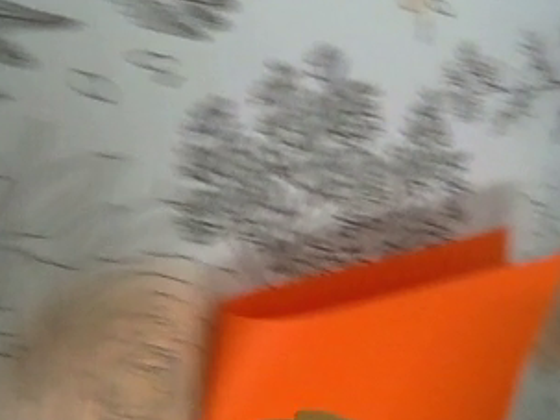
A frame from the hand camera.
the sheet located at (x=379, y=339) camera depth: 0.150 meters
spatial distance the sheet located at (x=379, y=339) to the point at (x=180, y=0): 0.080 meters
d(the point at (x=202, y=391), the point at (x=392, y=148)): 0.060 meters
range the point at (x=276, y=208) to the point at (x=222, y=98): 0.023 meters
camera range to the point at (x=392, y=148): 0.146 meters
